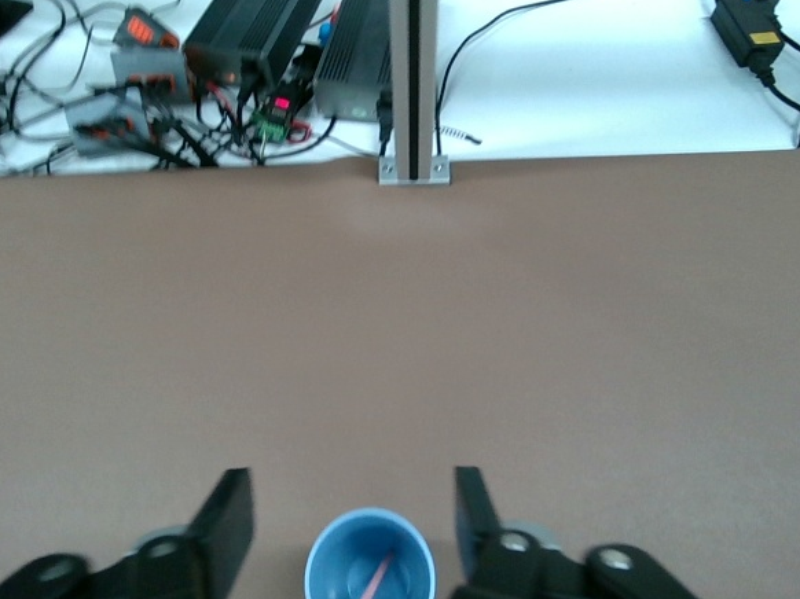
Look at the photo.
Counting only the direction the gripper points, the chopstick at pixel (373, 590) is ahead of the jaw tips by 18.5 centimetres.
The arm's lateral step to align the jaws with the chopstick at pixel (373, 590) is 0.2 centimetres to the right.
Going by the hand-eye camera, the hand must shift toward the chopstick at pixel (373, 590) down.
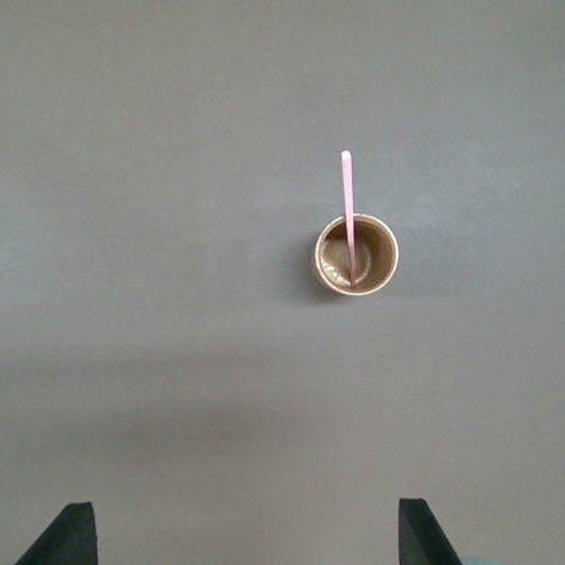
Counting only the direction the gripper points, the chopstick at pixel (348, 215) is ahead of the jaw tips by 36.0 centimetres.
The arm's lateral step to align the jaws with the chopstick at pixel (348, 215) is 8.0 centimetres to the right.
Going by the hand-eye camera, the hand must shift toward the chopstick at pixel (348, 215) up.
